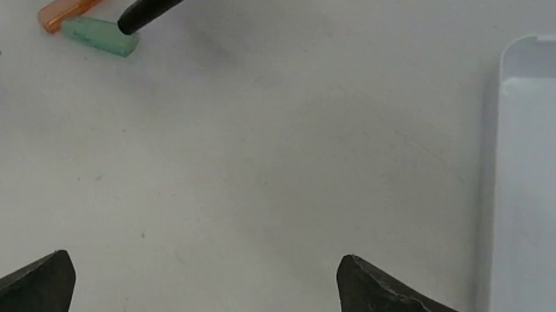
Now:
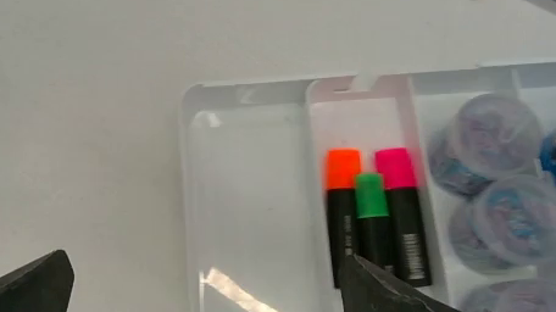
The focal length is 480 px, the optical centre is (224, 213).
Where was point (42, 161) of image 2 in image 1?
[305, 113]
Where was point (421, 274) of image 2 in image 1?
out of view
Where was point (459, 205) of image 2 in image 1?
out of view
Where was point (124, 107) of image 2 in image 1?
[410, 65]
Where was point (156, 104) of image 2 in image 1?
[450, 64]
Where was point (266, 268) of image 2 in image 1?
out of view
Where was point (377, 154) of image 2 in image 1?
out of view
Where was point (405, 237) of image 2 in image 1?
out of view
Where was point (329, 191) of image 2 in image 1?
out of view
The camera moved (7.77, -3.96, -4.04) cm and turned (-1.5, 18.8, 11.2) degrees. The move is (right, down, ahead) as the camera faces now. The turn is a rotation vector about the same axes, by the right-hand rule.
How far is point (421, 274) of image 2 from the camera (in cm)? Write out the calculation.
Same point in image 1: out of view, so can't triangulate
Depth ≈ 33.9 cm
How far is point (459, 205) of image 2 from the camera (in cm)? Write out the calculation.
Same point in image 1: out of view, so can't triangulate
Depth ≈ 35.9 cm
